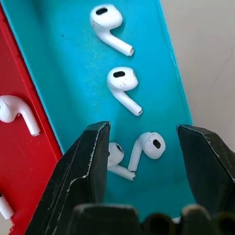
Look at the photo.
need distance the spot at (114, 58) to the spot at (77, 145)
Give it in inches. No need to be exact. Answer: 3 in
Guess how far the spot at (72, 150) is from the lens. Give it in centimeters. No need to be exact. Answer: 7 cm
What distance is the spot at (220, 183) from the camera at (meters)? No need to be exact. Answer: 0.06 m
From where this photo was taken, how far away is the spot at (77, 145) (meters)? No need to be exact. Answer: 0.07 m
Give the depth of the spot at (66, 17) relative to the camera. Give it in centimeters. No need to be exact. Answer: 12 cm
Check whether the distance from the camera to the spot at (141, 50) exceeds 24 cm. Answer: no
